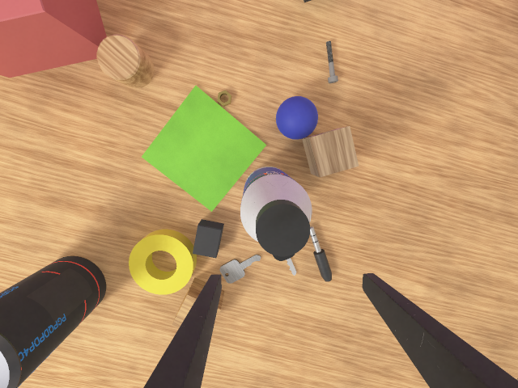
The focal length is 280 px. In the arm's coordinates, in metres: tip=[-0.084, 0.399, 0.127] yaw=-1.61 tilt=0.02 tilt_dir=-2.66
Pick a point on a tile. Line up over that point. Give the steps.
Tile: at (203, 149)
Where the gripper would land: (284, 256)
Gap right in the picture ≈ -0.067 m
Gap up in the picture ≈ 0.057 m
Picture right, in the arm's axes = (cos(yaw), sin(yaw)) = (cos(-1.61), sin(-1.61)) = (-0.039, -0.999)
Picture up, in the arm's axes = (-sin(yaw), cos(yaw)) = (0.999, -0.039)
Move = gap right × picture right + gap up × picture up = -0.067 × (-0.039, -0.999) + 0.057 × (0.999, -0.039) = (0.060, 0.065) m
Goal = tip + move = (-0.084, 0.399) + (0.060, 0.065) = (-0.024, 0.464) m
Length of the move = √(0.060² + 0.065²) = 0.088 m
Lined up to begin with (within 0.02 m)? 0.088 ≥ 0.02, so no
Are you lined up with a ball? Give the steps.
Ball: at (297, 117)
Where the gripper would land: (284, 256)
Gap right in the picture ≈ 0.023 m
Gap up in the picture ≈ 0.085 m
Picture right, in the arm's axes = (cos(yaw), sin(yaw)) = (cos(-1.61), sin(-1.61)) = (-0.039, -0.999)
Picture up, in the arm's axes = (-sin(yaw), cos(yaw)) = (0.999, -0.039)
Move = gap right × picture right + gap up × picture up = 0.023 × (-0.039, -0.999) + 0.085 × (0.999, -0.039) = (0.084, -0.026) m
Goal = tip + move = (-0.084, 0.399) + (0.084, -0.026) = (0.000, 0.373) m
Length of the move = √(0.084² + (-0.026)²) = 0.088 m
Lined up (within 0.02 m)? 0.088 ≥ 0.02, so no
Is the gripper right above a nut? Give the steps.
Nut: at (222, 94)
Where the gripper would land: (284, 256)
Gap right in the picture ≈ -0.046 m
Gap up in the picture ≈ 0.111 m
Picture right, in the arm's axes = (cos(yaw), sin(yaw)) = (cos(-1.61), sin(-1.61)) = (-0.039, -0.999)
Picture up, in the arm's axes = (-sin(yaw), cos(yaw)) = (0.999, -0.039)
Move = gap right × picture right + gap up × picture up = -0.046 × (-0.039, -0.999) + 0.111 × (0.999, -0.039) = (0.113, 0.042) m
Goal = tip + move = (-0.084, 0.399) + (0.113, 0.042) = (0.029, 0.441) m
Length of the move = √(0.113² + 0.042²) = 0.121 m
Lined up (within 0.02 m)? 0.121 ≥ 0.02, so no
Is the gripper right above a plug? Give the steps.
Plug: at (321, 257)
Where the gripper would land: (284, 256)
Gap right in the picture ≈ 0.055 m
Gap up in the picture ≈ -0.057 m
Picture right, in the arm's axes = (cos(yaw), sin(yaw)) = (cos(-1.61), sin(-1.61)) = (-0.039, -0.999)
Picture up, in the arm's axes = (-sin(yaw), cos(yaw)) = (0.999, -0.039)
Move = gap right × picture right + gap up × picture up = 0.055 × (-0.039, -0.999) + (-0.057) × (0.999, -0.039) = (-0.059, -0.053) m
Goal = tip + move = (-0.084, 0.399) + (-0.059, -0.053) = (-0.143, 0.346) m
Length of the move = √((-0.059)² + (-0.053)²) = 0.079 m
Lined up (within 0.02 m)? 0.079 ≥ 0.02, so no
